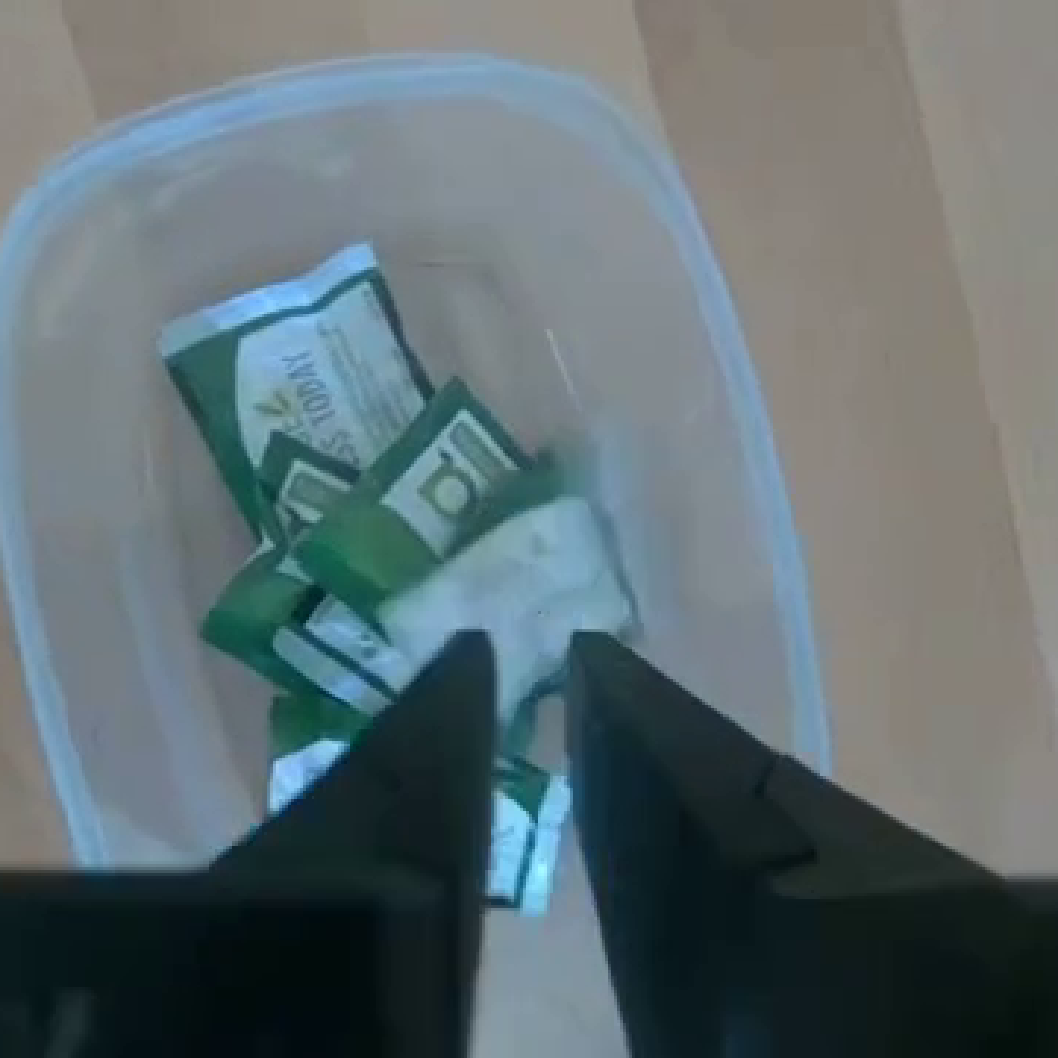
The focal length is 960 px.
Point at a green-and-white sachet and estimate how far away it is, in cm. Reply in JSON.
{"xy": [289, 362], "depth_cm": 15.1}
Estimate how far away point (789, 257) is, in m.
0.170
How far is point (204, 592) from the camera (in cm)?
16.1
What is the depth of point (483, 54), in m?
0.161
